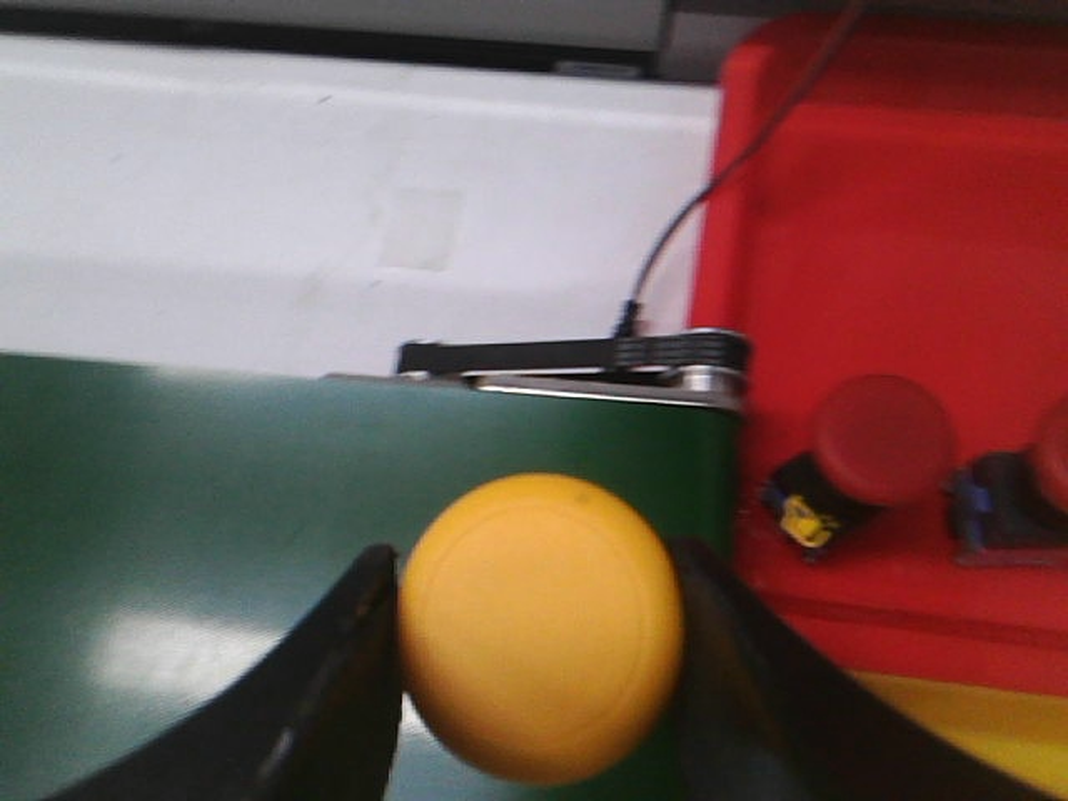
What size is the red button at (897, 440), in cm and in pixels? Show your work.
Physical size ≈ 3.6 cm
Edge pixels: (815, 440), (953, 440)
Size in the image = 953 - 815 = 138 px
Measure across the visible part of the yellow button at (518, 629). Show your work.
Physical size ≈ 3.5 cm
Edge pixels: (399, 629), (681, 629)
Size in the image = 681 - 399 = 282 px
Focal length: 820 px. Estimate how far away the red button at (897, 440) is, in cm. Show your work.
Depth = focal length × physical size / size in the image = 820 × 3.6 / 138 = 21.4 cm
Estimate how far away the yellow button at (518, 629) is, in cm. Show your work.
Depth = focal length × physical size / size in the image = 820 × 3.5 / 282 = 10.2 cm
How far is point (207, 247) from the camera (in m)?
0.363
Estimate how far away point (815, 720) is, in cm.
7.1
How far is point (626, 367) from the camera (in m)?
0.252
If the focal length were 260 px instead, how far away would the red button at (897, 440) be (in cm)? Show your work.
Depth = focal length × physical size / size in the image = 260 × 3.6 / 138 = 6.8 cm
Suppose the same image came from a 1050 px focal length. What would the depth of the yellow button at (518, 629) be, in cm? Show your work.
Depth = focal length × physical size / size in the image = 1050 × 3.5 / 282 = 13.0 cm
